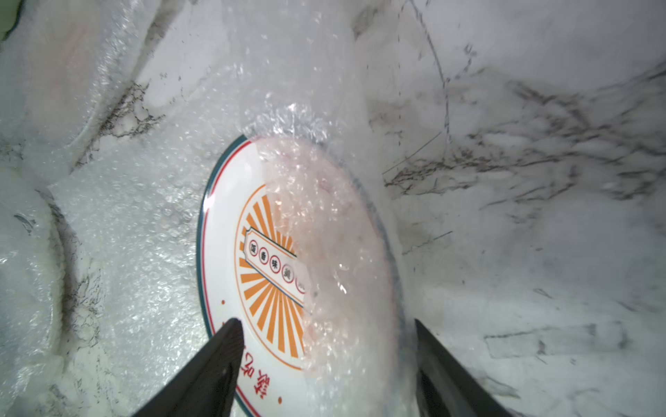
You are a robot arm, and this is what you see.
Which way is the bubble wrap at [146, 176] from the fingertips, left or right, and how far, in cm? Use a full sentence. The left/right gap between the gripper fingers and the bubble wrap at [146, 176] measures 18.1 centimetres left.
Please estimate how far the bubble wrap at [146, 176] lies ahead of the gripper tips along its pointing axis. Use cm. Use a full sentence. Depth-wise, along the approach, the bubble wrap at [146, 176] lies in front of the fingers by 15.6 centimetres.
